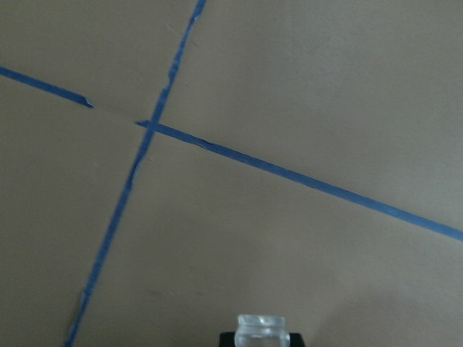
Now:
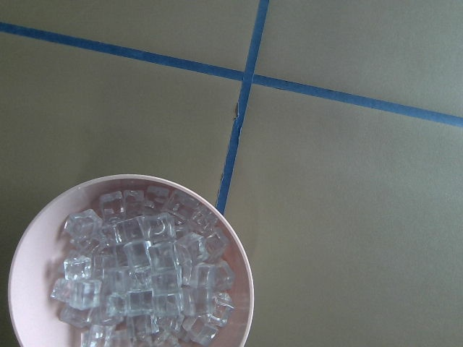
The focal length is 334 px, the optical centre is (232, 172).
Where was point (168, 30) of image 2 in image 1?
[427, 192]
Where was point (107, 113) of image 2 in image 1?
[354, 264]
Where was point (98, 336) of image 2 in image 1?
out of view
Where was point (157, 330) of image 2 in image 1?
out of view
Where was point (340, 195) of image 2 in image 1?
out of view
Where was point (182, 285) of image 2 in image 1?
out of view
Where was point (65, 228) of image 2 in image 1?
out of view
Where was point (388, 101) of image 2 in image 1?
out of view
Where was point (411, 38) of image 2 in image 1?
out of view
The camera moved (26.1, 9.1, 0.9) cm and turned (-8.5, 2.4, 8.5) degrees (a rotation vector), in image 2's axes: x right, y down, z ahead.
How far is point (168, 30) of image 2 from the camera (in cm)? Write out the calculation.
In image 1: (427, 192)
Lens distortion: small
With the camera's turn undone = (427, 192) rotated by (8.5, -2.4, -8.5) degrees = (407, 115)
Parallax in x = 407 - 168 = 239 px
Pixels from centre = 407 - 232 = 175 px
Depth = (focal length * move right - pixels from centre * move ahead) / parallax = (334 * 26.1 - 175 * 0.9) / 239 = (8717.4 - 157.5) / 239 = 8559.9 / 239 = 35.8 cm
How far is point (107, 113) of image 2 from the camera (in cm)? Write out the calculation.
In image 1: (354, 264)
Lens distortion: small
With the camera's turn undone = (354, 264) rotated by (8.5, -2.4, -8.5) degrees = (344, 195)
Parallax in x = 344 - 107 = 237 px
Pixels from centre = 344 - 232 = 112 px
Depth = (focal length * move right - pixels from centre * move ahead) / parallax = (334 * 26.1 - 112 * 0.9) / 237 = (8717.4 - 100.8) / 237 = 8616.6 / 237 = 36.4 cm
